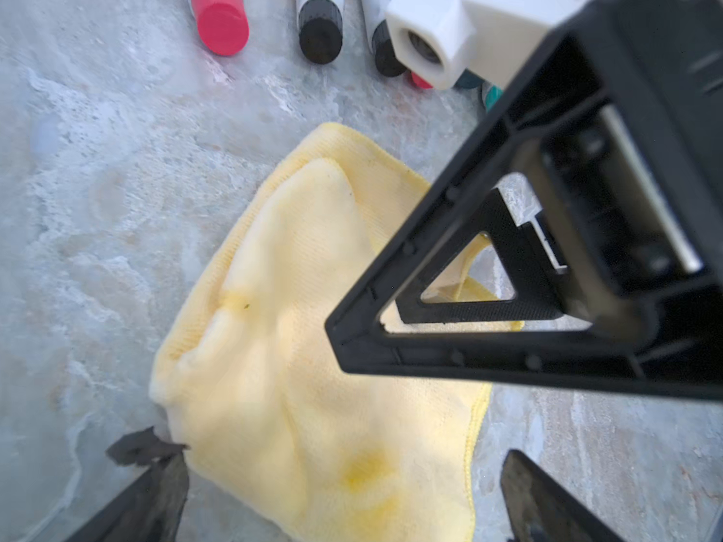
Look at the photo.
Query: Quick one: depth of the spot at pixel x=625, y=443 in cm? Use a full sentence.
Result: The spot at pixel x=625, y=443 sits 23.1 centimetres from the camera.
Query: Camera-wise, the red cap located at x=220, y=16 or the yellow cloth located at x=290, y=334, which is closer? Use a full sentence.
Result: Measured from the camera, the closer of the red cap located at x=220, y=16 and the yellow cloth located at x=290, y=334 is the yellow cloth.
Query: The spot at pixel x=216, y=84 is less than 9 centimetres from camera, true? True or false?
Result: False
